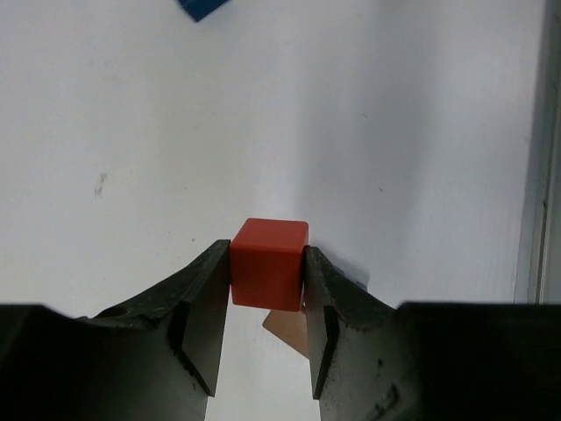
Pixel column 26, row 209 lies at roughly 14.5 in from the camera.
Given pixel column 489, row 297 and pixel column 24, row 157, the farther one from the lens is pixel column 24, row 157.
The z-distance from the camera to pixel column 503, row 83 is 10.4 in.
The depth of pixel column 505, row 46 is 10.4 in.
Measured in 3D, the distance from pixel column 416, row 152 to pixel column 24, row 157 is 15.6 in.
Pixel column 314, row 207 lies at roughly 11.9 in from the camera.
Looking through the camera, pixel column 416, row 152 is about 11.1 in away.
